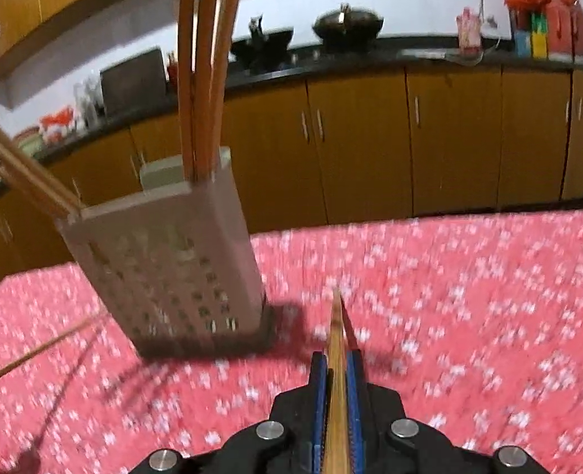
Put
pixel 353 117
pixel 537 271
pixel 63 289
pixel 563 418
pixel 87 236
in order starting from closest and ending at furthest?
pixel 563 418
pixel 87 236
pixel 537 271
pixel 63 289
pixel 353 117

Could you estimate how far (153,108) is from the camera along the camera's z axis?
1.31 meters

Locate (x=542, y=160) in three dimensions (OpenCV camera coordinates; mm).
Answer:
(1134, -390, 1271)

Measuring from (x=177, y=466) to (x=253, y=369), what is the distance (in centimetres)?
19.2

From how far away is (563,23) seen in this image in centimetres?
105.8

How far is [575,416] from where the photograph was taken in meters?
0.14

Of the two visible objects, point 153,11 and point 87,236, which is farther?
point 153,11

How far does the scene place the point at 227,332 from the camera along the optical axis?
0.840ft

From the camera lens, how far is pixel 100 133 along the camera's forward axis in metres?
1.36

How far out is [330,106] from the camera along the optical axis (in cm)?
127.4

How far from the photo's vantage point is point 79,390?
258mm

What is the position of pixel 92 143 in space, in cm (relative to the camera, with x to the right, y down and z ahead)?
(-92.6, -44.9, 137.9)

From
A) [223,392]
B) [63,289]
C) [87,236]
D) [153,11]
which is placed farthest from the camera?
[153,11]

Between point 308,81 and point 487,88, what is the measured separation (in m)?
0.72

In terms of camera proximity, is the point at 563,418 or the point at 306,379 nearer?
the point at 563,418

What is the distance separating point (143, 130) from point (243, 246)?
1.34 meters

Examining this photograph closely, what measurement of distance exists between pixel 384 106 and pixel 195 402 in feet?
4.19

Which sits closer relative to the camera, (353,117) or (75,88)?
(353,117)

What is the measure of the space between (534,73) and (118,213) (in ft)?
5.17

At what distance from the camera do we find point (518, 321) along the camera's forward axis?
0.23 meters

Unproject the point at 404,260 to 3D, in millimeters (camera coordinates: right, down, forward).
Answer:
(110, 22, 327)

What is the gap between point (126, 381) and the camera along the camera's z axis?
0.26m

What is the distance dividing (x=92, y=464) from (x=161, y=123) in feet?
4.48
